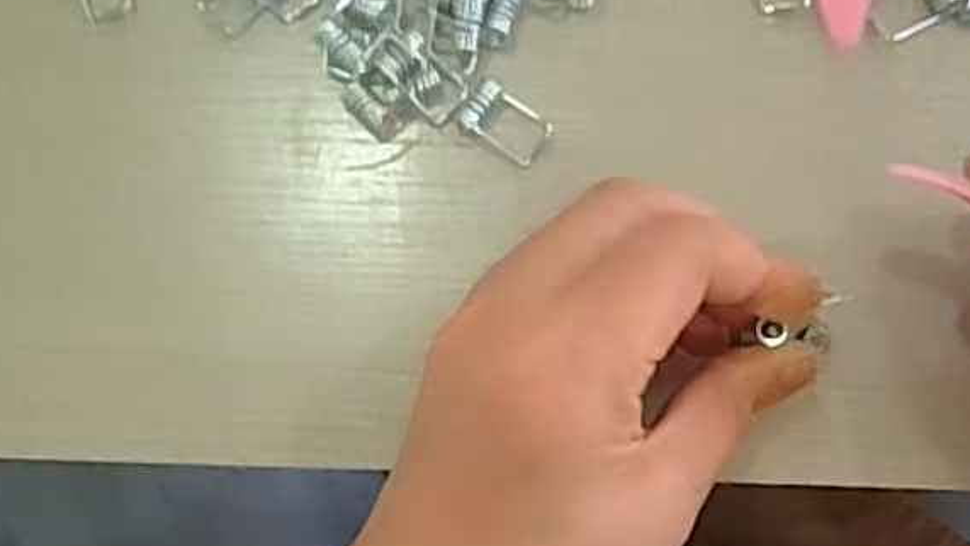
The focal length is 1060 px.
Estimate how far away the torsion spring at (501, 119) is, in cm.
27.6
